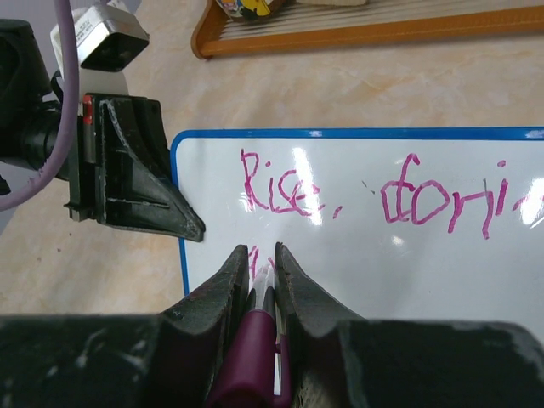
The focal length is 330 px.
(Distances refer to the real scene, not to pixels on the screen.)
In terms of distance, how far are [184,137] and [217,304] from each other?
18.8 cm

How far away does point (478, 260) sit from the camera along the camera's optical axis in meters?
0.17

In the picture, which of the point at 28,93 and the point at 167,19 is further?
the point at 167,19

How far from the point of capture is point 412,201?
176 millimetres

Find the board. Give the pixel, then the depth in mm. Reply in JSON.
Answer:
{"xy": [408, 272], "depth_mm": 185}

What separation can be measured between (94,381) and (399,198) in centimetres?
17.3

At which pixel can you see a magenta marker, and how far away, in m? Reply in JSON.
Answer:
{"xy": [255, 327], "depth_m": 0.088}

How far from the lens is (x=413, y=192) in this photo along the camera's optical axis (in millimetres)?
175

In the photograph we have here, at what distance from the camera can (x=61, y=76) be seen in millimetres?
234

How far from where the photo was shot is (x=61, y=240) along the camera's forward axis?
0.50 metres

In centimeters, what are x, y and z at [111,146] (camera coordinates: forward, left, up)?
(24.9, 12.0, 4.5)

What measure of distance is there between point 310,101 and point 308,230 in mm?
233

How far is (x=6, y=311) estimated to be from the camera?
49.4 cm

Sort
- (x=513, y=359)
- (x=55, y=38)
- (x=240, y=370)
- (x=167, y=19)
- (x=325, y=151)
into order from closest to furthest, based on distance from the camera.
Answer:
(x=513, y=359), (x=240, y=370), (x=325, y=151), (x=55, y=38), (x=167, y=19)

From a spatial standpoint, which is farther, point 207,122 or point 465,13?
point 207,122

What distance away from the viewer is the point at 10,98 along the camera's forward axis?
0.25 m

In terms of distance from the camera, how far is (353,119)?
363mm

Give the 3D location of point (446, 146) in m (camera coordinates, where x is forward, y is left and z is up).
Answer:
(0.162, -0.086, 0.029)

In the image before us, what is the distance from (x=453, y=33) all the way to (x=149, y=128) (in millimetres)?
307
